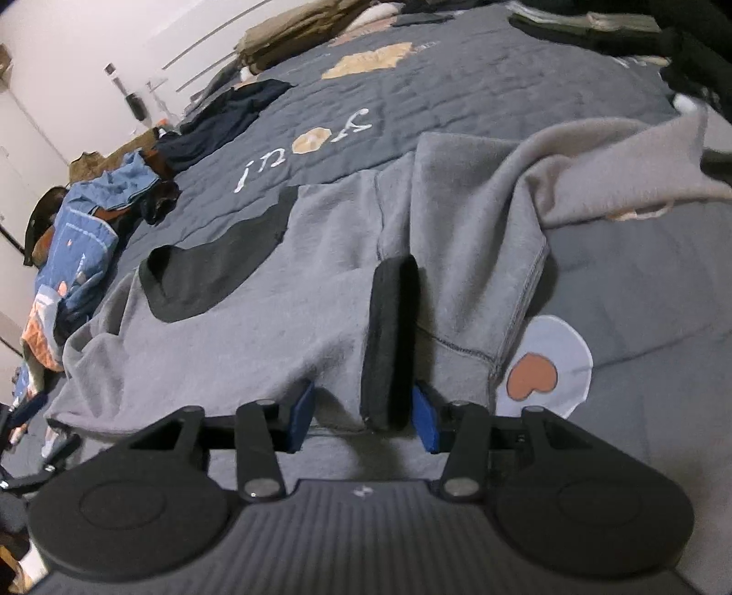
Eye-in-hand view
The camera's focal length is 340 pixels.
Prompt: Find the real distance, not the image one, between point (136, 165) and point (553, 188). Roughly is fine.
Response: Around 70 centimetres

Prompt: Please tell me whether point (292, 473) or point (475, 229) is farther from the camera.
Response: Point (475, 229)

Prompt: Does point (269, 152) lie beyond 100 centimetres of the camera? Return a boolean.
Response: False

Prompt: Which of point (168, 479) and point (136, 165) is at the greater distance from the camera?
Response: Point (136, 165)

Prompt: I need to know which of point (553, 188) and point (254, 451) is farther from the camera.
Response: Point (553, 188)

